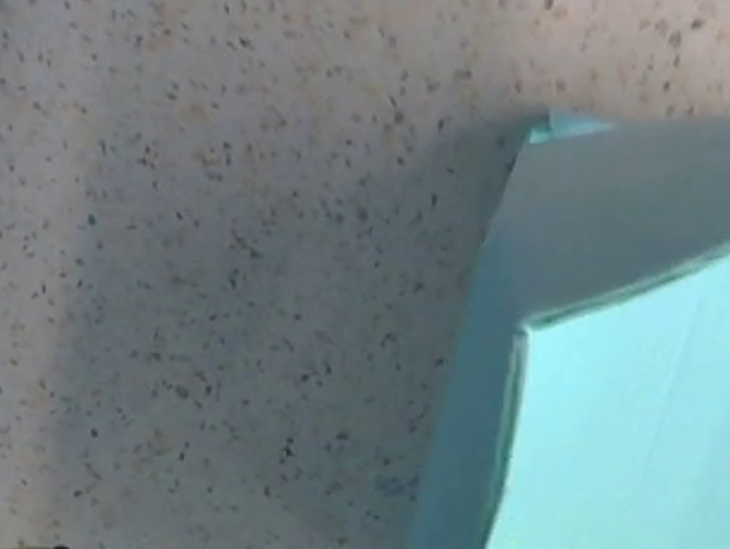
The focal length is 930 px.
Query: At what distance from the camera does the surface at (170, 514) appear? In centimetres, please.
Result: The camera is separated from the surface at (170, 514) by 31.0 cm.
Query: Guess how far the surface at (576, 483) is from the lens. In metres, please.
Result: The depth of the surface at (576, 483) is 0.264 m.
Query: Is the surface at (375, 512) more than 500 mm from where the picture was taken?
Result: no
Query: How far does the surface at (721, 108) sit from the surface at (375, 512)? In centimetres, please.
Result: The real-world distance between the surface at (375, 512) and the surface at (721, 108) is approximately 15.0 cm.
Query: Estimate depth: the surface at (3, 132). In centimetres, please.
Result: From the lens, the surface at (3, 132) is about 29.3 cm away.
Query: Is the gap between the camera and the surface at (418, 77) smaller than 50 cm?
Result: yes
